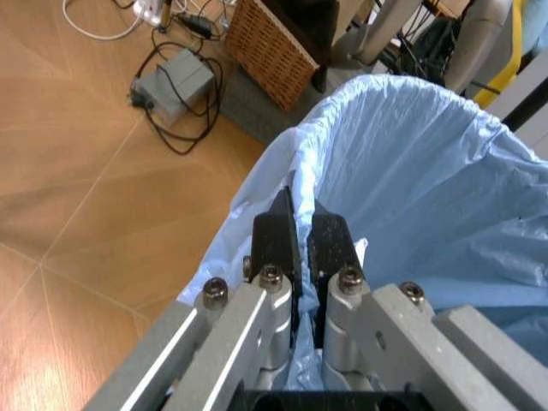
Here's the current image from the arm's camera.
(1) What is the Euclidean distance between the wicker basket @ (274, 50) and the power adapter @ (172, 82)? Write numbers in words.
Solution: Thirty-four centimetres
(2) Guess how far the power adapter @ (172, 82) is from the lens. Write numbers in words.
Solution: Eighty-nine centimetres
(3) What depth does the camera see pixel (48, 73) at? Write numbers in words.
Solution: Seventy-seven centimetres
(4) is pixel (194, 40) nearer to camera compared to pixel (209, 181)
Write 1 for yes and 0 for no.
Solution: 0
